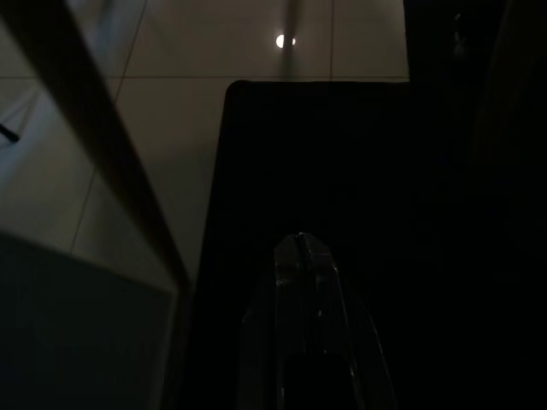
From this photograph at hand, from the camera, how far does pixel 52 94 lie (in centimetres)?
30.2

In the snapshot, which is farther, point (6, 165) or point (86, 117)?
point (6, 165)

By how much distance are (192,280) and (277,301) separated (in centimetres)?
72.6

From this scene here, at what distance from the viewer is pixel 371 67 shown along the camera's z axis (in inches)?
36.54

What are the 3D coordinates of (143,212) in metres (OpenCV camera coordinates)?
(-0.181, 0.011, 0.467)

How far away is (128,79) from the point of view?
1.004 m

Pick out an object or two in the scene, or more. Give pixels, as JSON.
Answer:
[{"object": "black floor mat", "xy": [342, 153]}]

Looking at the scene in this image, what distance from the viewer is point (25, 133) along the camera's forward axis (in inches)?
38.86

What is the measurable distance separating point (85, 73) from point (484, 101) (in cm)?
52.8

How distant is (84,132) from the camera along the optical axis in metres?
0.337

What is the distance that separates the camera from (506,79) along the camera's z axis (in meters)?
0.468

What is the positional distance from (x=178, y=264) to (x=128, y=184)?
0.263 metres

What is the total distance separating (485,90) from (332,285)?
55.2 cm

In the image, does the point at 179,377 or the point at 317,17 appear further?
the point at 317,17

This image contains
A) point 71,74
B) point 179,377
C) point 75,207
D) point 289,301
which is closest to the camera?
point 289,301

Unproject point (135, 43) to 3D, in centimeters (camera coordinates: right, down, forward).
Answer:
(-43.8, -48.9, 106.1)

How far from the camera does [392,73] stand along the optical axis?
2.995 feet

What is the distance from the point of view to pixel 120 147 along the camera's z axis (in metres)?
0.370
